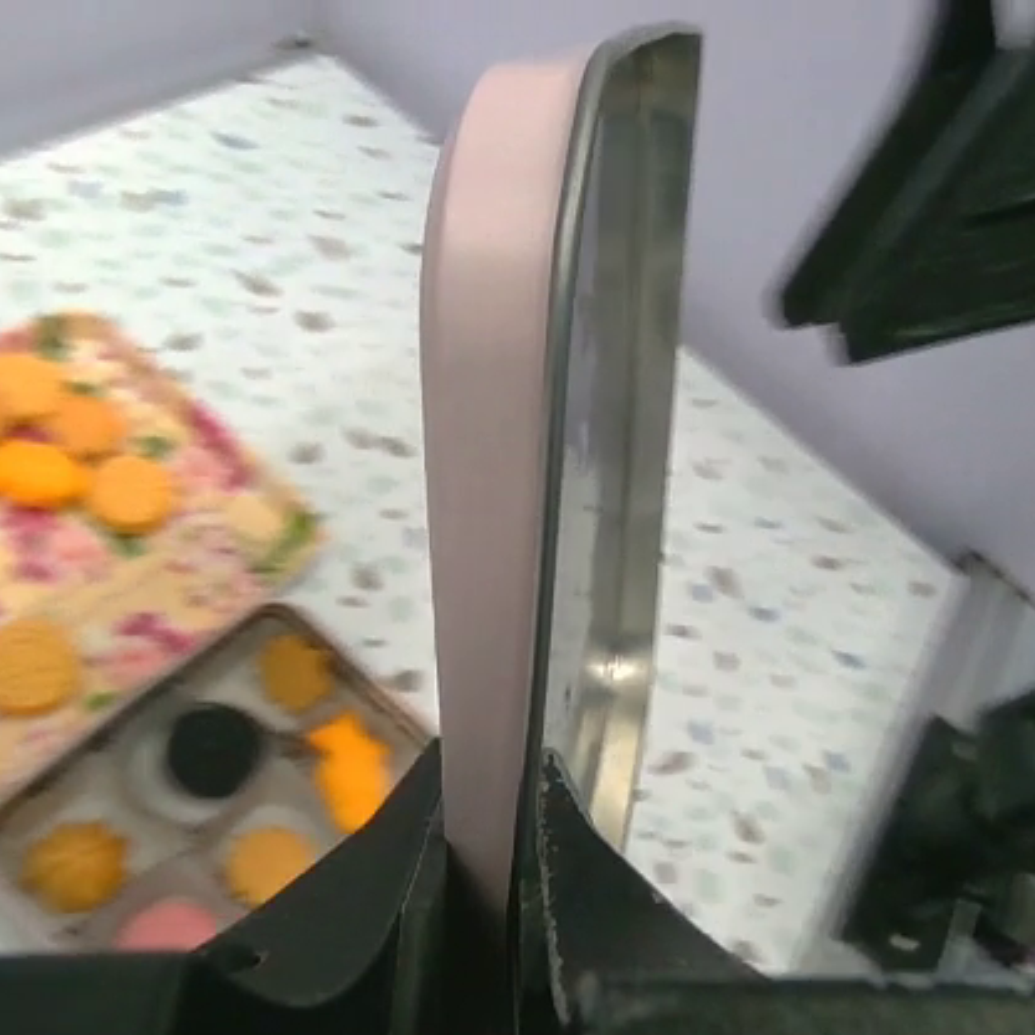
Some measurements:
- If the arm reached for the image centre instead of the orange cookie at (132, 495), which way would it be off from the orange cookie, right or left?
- Right
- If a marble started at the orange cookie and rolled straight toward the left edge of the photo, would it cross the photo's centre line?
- No
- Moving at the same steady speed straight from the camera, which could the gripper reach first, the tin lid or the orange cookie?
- The tin lid
